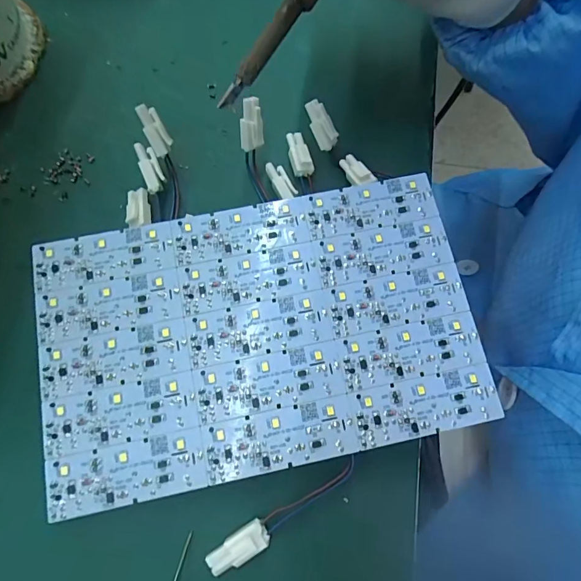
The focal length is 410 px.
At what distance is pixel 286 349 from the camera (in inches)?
7.11

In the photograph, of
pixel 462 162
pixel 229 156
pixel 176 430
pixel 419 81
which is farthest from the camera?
pixel 462 162

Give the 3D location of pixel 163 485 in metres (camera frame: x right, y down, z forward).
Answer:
(-0.052, 0.080, 0.168)

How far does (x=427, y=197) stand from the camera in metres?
0.198

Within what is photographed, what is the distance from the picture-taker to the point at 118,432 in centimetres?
17.4

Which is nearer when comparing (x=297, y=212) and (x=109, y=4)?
(x=297, y=212)

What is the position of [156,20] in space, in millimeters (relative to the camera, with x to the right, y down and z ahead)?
(-90, -182, 275)

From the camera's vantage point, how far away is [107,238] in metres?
0.195

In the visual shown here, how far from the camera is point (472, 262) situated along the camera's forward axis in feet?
1.166

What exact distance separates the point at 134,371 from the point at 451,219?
1.134 feet

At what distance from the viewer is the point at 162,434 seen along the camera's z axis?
17.3 cm

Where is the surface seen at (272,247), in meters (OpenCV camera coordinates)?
(-0.008, -0.020, 0.193)

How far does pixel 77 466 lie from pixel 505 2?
29.5 centimetres

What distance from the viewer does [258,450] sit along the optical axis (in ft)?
0.560

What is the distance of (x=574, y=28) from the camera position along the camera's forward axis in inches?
7.19

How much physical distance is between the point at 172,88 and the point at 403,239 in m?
0.172

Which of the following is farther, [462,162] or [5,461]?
[462,162]

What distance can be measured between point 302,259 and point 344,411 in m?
0.071

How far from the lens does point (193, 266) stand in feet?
0.627

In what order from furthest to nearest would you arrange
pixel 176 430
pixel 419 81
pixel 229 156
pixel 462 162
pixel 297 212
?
pixel 462 162
pixel 419 81
pixel 229 156
pixel 297 212
pixel 176 430

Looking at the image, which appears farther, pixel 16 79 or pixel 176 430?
pixel 16 79

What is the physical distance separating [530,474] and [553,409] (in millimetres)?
39

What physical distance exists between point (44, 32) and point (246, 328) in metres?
0.239
